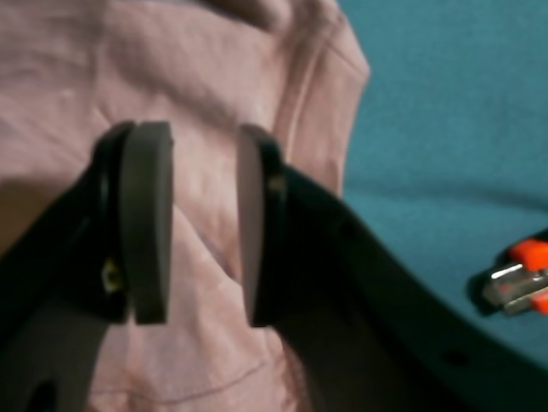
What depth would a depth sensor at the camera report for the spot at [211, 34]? roughly 16.2 cm
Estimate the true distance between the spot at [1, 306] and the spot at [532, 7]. roughly 23.0 cm
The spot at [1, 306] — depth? roughly 6.1 cm
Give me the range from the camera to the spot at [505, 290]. roughly 21.3 cm
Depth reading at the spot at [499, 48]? roughly 20.7 cm
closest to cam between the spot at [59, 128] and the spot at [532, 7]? the spot at [59, 128]
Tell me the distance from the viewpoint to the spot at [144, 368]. roughly 16.1 cm
